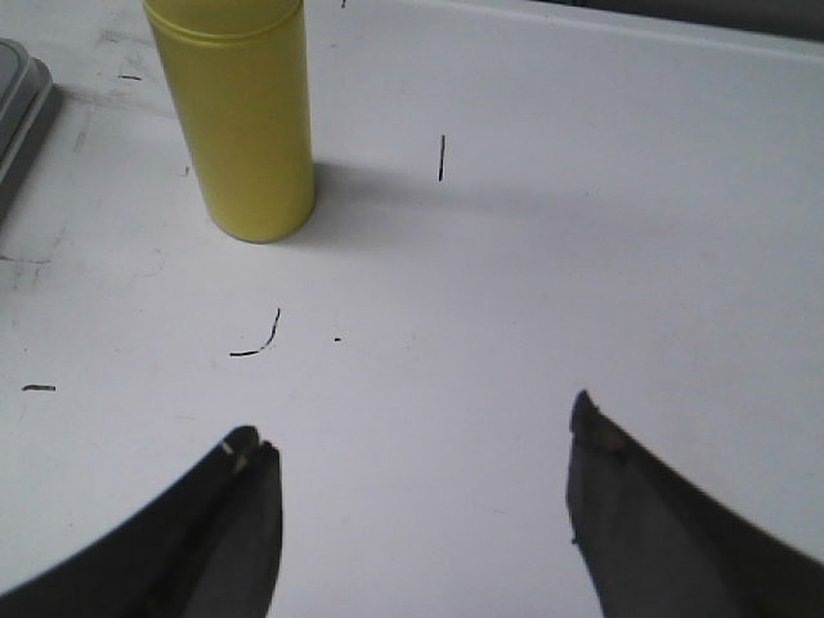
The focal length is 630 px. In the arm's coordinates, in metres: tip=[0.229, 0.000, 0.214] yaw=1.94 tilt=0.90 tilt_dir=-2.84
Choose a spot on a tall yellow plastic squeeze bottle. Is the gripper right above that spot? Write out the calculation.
Tall yellow plastic squeeze bottle: at (233, 54)
Going straight down, the gripper lands at: (389, 589)
Gap right in the picture ~ -0.066 m
Gap up in the picture ~ 0.177 m
Picture right, in the arm's axes = (cos(yaw), sin(yaw)) = (cos(1.94), sin(1.94)) = (-0.361, 0.933)
Picture up, in the arm's axes = (-sin(yaw), cos(yaw)) = (-0.933, -0.361)
Move = gap right * picture right + gap up * picture up = -0.066 * (-0.361, 0.933) + 0.177 * (-0.933, -0.361) = (-0.141, -0.125) m
Goal = tip + move = (0.229, 0.000) + (-0.141, -0.125) = (0.088, -0.125) m
Length of the move = sqrt((-0.141)**2 + (-0.125)**2) = 0.188 m
Lined up (within 0.02 m)? 0.188 >= 0.02, so no
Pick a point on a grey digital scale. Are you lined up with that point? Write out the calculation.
Grey digital scale: at (23, 76)
Going straight down, the gripper lands at: (389, 589)
Gap right in the picture ~ -0.209 m
Gap up in the picture ~ 0.259 m
Picture right, in the arm's axes = (cos(yaw), sin(yaw)) = (cos(1.94), sin(1.94)) = (-0.361, 0.933)
Picture up, in the arm's axes = (-sin(yaw), cos(yaw)) = (-0.933, -0.361)
Move = gap right * picture right + gap up * picture up = -0.209 * (-0.361, 0.933) + 0.259 * (-0.933, -0.361) = (-0.166, -0.288) m
Goal = tip + move = (0.229, 0.000) + (-0.166, -0.288) = (0.063, -0.288) m
Length of the move = sqrt((-0.166)**2 + (-0.288)**2) = 0.332 m
Lined up (within 0.02 m)? 0.332 >= 0.02, so no
